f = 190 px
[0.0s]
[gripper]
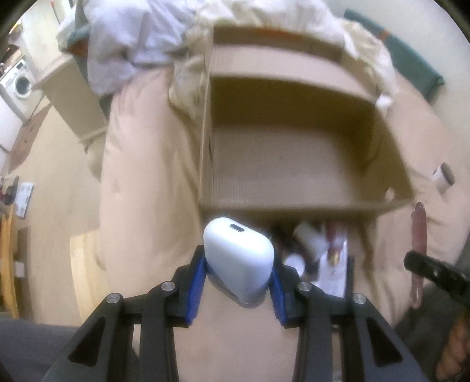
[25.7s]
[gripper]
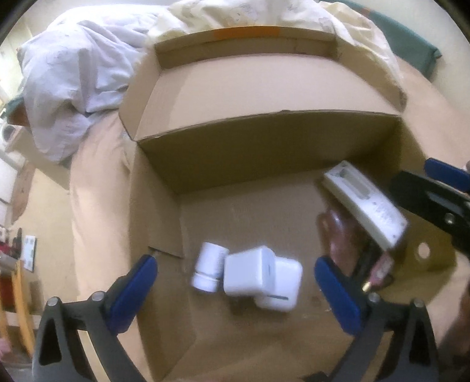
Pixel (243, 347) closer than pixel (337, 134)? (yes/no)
yes
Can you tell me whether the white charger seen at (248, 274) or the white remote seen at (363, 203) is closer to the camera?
white charger
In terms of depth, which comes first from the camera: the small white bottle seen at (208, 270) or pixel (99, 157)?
small white bottle seen at (208, 270)
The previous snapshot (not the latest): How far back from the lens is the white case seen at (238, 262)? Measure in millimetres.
80
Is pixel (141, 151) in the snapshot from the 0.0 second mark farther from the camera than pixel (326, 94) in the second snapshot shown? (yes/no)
yes
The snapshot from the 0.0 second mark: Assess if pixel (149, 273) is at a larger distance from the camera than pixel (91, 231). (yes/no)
no
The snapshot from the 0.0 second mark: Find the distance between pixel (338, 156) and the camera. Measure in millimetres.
305
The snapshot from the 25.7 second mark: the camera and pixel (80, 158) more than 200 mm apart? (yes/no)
yes
